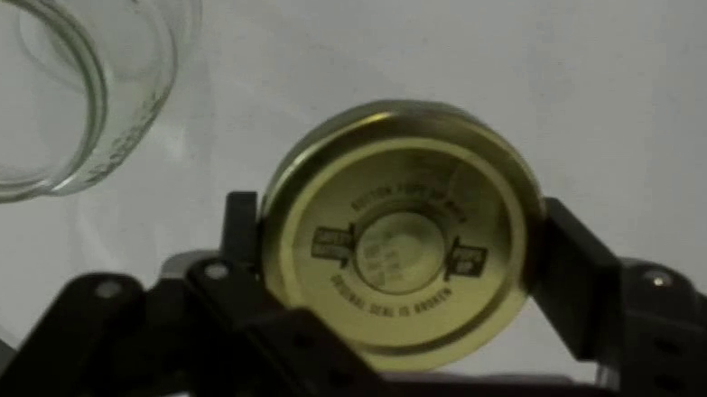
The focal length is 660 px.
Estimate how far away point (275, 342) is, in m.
0.09
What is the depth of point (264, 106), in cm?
36.0
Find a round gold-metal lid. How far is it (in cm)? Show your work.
Pixel: (403, 241)
Endpoints: (272, 219), (527, 253)
Size in pixels = √((527 - 272)² + (253 - 219)²) = 257 px
Real size ≈ 5.6 cm
Distance from the camera = focal length · real size / size in pixels = 660 · 5.6 / 257 = 14.4 cm
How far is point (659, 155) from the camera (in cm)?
37.0
